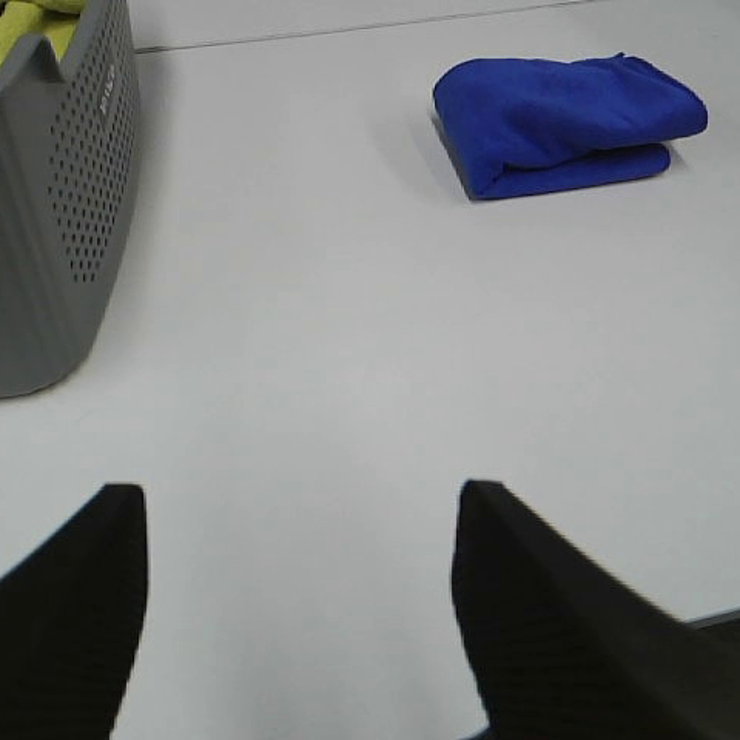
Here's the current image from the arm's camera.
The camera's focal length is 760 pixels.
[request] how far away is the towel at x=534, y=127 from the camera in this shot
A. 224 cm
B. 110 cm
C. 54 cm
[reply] C. 54 cm
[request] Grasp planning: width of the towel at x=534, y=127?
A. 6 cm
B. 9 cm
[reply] B. 9 cm
